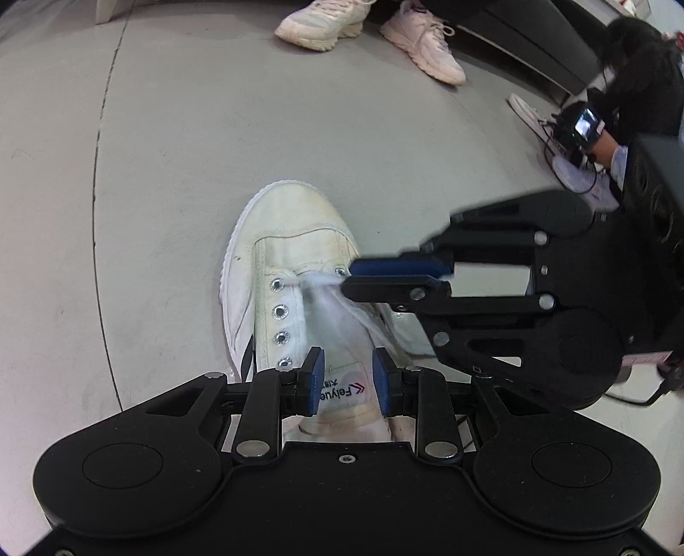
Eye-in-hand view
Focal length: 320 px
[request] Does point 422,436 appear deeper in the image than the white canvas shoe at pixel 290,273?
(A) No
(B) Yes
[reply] (A)
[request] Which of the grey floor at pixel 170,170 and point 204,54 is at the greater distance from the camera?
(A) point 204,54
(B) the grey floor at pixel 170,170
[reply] (A)
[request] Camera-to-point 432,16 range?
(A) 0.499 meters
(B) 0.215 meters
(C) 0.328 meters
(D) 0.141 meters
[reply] (A)
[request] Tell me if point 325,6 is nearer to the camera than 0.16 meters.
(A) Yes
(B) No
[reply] (B)
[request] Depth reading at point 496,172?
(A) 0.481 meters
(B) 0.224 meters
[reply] (A)
